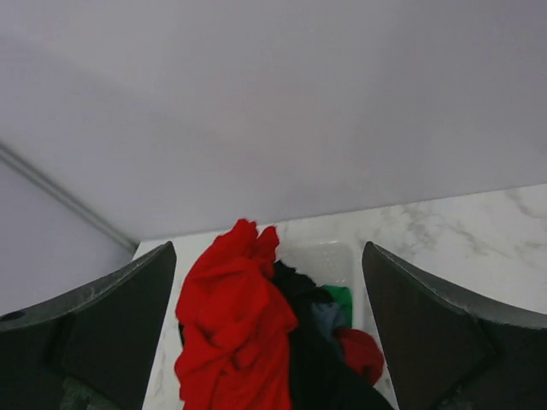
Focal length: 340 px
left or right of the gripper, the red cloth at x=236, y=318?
Looks like left.
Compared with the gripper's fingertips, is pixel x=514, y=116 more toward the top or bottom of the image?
Pixel x=514, y=116 is closer to the top edge than the gripper's fingertips.
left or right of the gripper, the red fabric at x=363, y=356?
Looks like right.
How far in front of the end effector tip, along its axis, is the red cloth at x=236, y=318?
Something like 5.9 centimetres.
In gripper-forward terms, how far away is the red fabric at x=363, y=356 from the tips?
3.4 centimetres ahead.
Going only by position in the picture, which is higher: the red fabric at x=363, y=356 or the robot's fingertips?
In the picture, the robot's fingertips appear higher than the red fabric at x=363, y=356.
